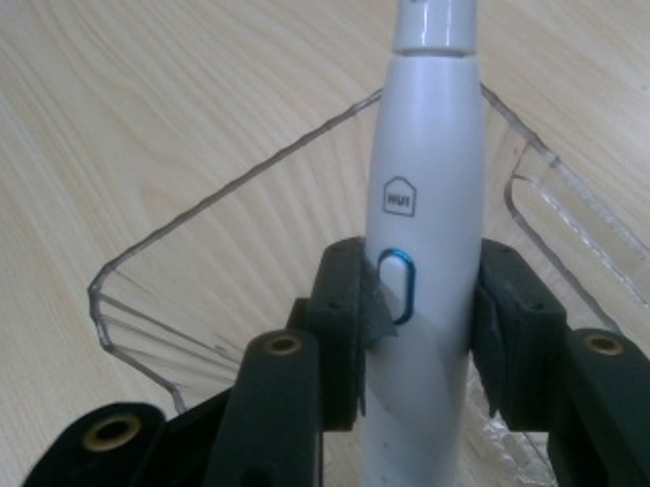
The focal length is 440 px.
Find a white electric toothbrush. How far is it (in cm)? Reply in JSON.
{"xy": [425, 210], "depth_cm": 8.5}
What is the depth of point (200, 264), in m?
0.202
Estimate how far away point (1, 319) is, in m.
0.194
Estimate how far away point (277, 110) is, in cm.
23.7
